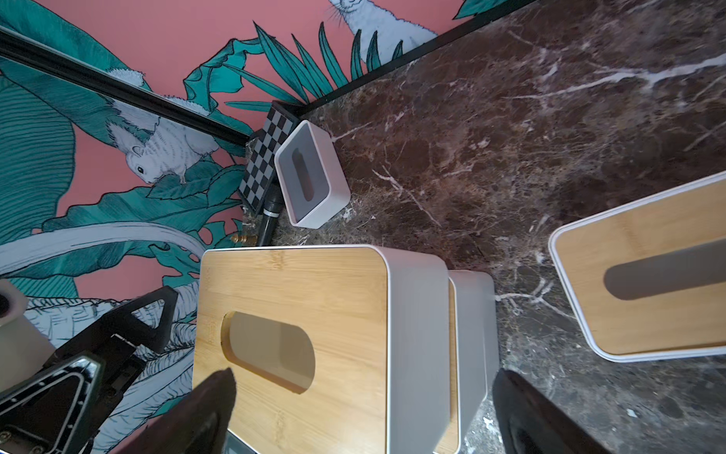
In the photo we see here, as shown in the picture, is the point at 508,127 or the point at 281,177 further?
the point at 281,177

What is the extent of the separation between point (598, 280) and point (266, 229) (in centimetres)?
59.4

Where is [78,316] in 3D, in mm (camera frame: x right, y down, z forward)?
(-571, 167, 513)

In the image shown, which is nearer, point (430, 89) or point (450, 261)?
point (450, 261)

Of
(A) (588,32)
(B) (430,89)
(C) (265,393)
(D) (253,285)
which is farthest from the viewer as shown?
(B) (430,89)

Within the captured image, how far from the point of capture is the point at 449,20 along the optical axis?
1.397 ft

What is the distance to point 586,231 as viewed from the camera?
25.9 centimetres

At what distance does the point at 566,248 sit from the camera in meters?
0.266

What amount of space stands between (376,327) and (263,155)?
0.622 m

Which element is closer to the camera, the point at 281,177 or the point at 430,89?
the point at 430,89

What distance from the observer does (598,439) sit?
278mm

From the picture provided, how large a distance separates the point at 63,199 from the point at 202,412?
0.707 metres

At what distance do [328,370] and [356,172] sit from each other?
1.371ft

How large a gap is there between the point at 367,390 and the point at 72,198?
0.722 meters

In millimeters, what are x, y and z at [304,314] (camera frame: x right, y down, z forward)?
(-35, 49, 155)

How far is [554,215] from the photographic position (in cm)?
32.4

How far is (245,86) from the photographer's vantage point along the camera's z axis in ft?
1.959

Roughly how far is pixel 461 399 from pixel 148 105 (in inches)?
32.60

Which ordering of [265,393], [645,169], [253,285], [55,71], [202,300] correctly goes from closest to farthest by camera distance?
[265,393] → [253,285] → [202,300] → [645,169] → [55,71]

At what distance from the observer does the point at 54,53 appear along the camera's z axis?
50.4 centimetres

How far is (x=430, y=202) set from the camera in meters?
0.421

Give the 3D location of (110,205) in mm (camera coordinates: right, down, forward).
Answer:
(-554, -44, 568)

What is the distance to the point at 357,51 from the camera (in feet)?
1.602
